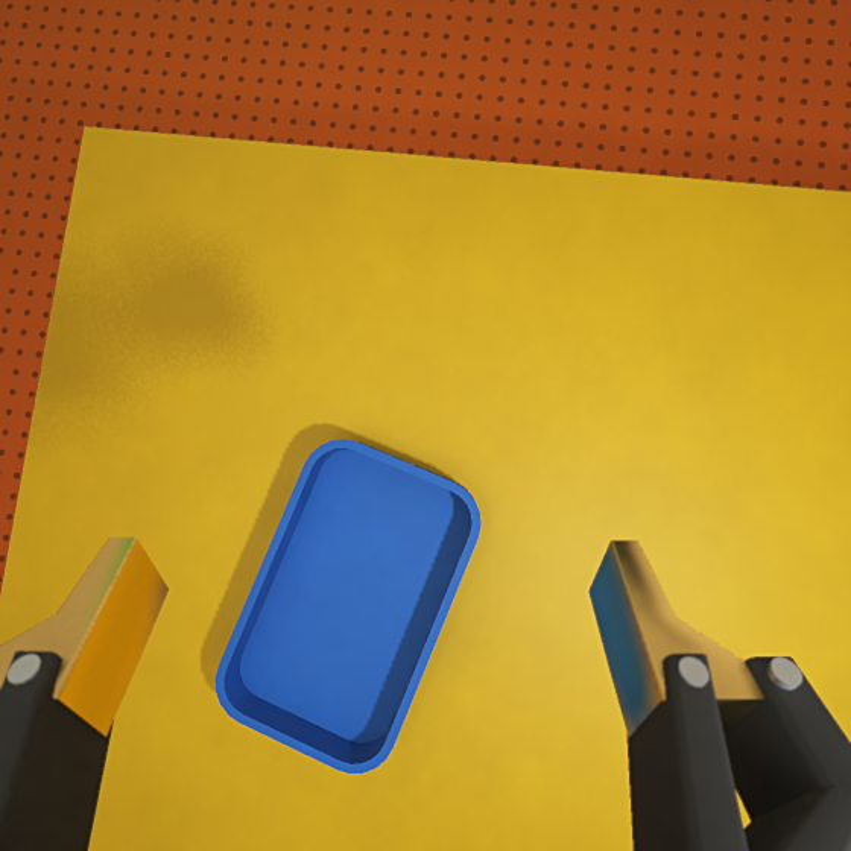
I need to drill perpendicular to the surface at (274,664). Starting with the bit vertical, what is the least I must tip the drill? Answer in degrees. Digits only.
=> 0
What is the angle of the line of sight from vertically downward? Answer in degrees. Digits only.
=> 6
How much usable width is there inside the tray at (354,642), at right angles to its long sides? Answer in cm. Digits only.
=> 11
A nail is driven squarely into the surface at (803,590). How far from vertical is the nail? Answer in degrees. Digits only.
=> 0
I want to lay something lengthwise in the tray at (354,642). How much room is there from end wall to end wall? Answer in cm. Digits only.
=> 19
